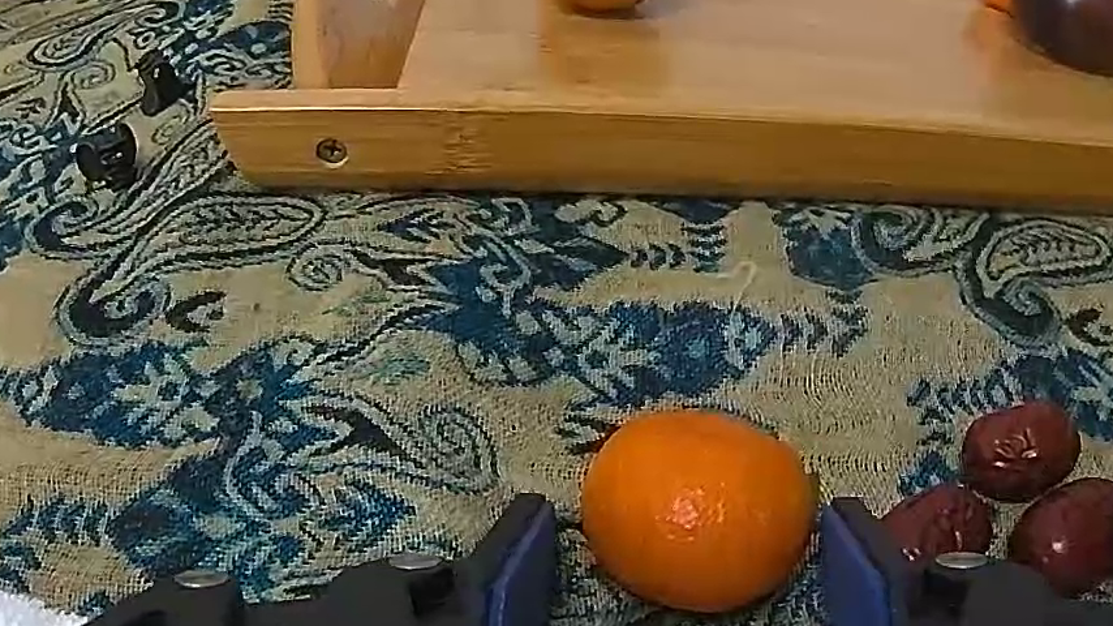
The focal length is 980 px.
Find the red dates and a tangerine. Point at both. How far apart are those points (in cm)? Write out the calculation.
Red dates: at (1017, 449), depth ≈ 18.5 cm
Tangerine: at (700, 507), depth ≈ 14.8 cm
Gap across the image ≈ 6.4 cm
Depth gap = 18.5 - 14.8 = 3.7 cm
Distance = sqrt(gap across the image^2 + depth gap^2) = sqrt(6.4^2 + 3.7^2) = 7.4 cm
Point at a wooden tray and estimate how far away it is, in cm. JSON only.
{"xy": [829, 72], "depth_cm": 32.2}
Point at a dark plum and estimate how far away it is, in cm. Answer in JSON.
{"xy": [1086, 3], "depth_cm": 34.3}
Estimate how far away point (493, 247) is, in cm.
22.7
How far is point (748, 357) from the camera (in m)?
0.210
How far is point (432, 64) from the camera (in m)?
0.289
